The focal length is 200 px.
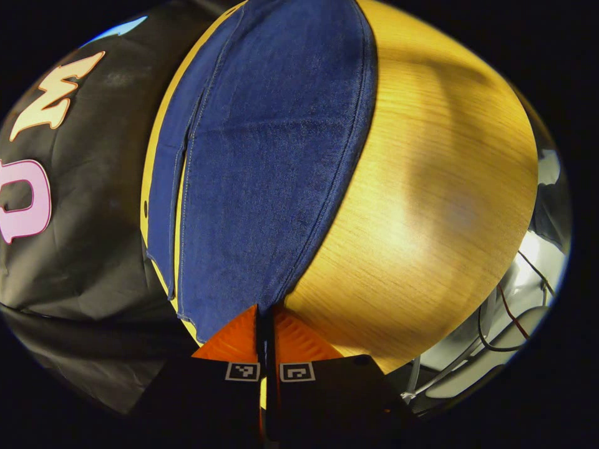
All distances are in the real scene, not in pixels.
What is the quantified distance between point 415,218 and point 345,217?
0.034 metres

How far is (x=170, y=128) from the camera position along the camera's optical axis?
261 mm

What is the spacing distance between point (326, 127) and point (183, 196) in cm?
19.6

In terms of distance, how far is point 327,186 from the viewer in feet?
0.324

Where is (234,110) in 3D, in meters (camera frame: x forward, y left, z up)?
(0.140, 0.052, 0.113)

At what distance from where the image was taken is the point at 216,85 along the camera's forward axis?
155 mm

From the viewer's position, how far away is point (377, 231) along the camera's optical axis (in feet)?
0.282

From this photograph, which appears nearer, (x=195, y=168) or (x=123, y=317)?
(x=195, y=168)

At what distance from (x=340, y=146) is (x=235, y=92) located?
0.128 m

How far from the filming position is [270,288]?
0.431 ft

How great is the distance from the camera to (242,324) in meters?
0.100

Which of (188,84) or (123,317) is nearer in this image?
(188,84)

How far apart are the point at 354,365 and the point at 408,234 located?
0.064m

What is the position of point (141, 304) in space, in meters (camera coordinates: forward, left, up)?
(0.621, 0.691, -0.413)

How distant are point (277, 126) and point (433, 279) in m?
0.129

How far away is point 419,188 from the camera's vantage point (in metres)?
0.071

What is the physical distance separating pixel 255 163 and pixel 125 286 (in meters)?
0.861

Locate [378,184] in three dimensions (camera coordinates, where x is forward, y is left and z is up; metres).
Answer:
(0.083, -0.036, 0.020)

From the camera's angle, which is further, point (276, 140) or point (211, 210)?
point (211, 210)

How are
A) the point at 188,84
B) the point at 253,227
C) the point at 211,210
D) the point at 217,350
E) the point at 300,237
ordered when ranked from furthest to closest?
the point at 188,84 → the point at 211,210 → the point at 253,227 → the point at 300,237 → the point at 217,350

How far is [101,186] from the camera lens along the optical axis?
1.224 feet

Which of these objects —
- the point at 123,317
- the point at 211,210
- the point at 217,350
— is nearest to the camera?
the point at 217,350

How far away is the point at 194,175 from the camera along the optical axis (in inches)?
7.44
